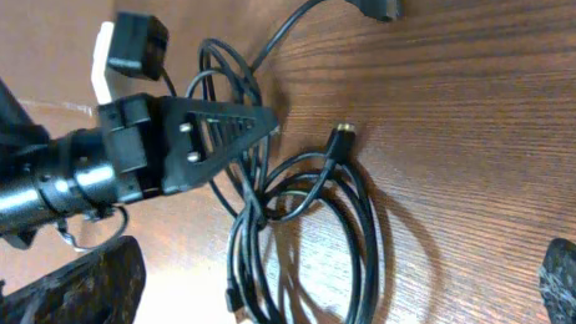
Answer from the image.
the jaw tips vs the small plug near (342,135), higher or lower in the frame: Lower.
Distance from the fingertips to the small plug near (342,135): 173 mm.
